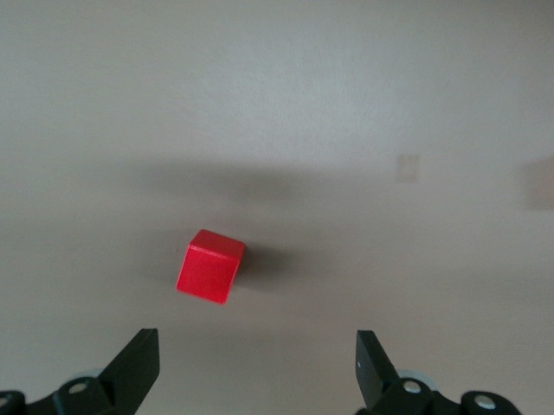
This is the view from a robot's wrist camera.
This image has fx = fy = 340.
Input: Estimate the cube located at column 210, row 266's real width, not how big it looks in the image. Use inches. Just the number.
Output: 1.9
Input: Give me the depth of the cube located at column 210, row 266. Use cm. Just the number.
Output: 31.0
